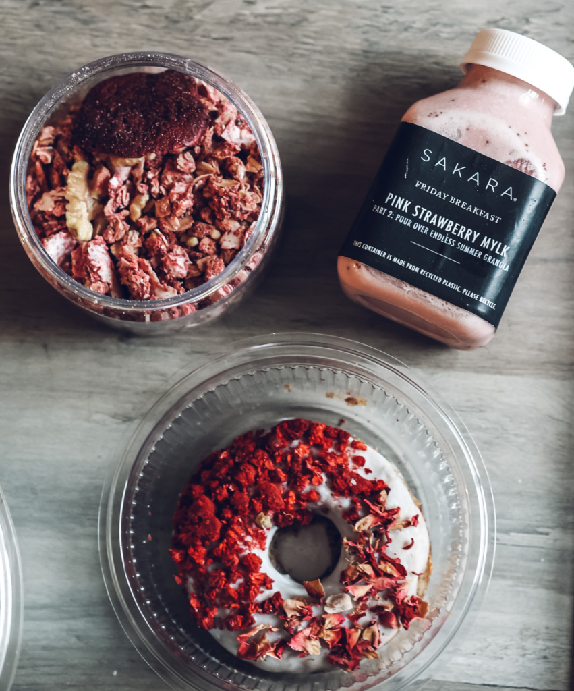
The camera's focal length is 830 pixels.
Query: 50mm wide hole, the doughnut at <278, 516> pass or not
Result: No
Query: How long is the red powder dusted disc at <141, 115> in actual size in mm?
Result: The real-world length of the red powder dusted disc at <141, 115> comes to approximately 42mm.
Query: Would you mind estimating how wide the black bottle label at <450, 220> is in mm?
Result: The breadth of the black bottle label at <450, 220> is about 54mm.
